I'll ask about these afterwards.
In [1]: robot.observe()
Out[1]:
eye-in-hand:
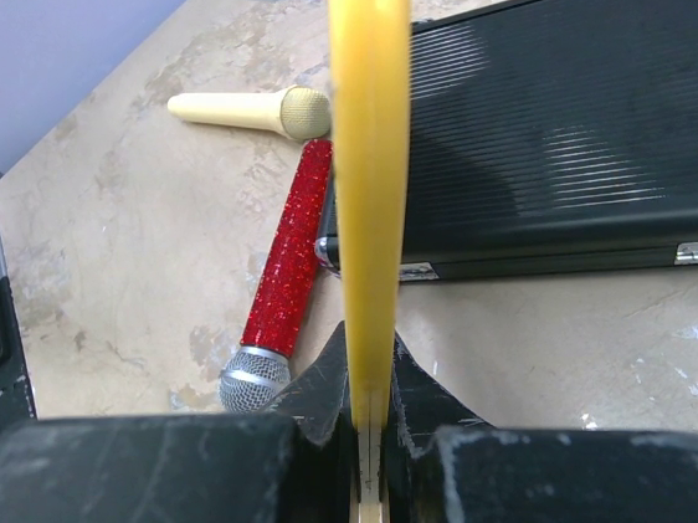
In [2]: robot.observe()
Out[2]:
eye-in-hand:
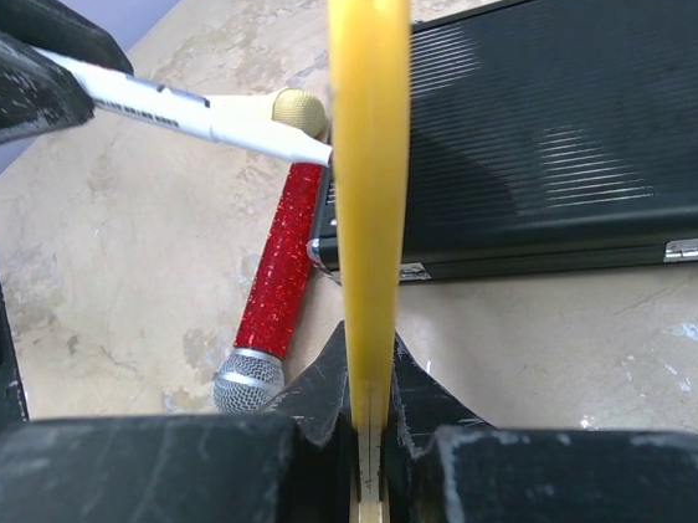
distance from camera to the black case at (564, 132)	282 mm.
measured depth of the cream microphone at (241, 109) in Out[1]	488 mm.
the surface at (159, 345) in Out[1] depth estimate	447 mm.
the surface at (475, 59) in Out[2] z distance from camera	340 mm.
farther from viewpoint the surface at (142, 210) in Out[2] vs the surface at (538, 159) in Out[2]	The surface at (142, 210) in Out[2].
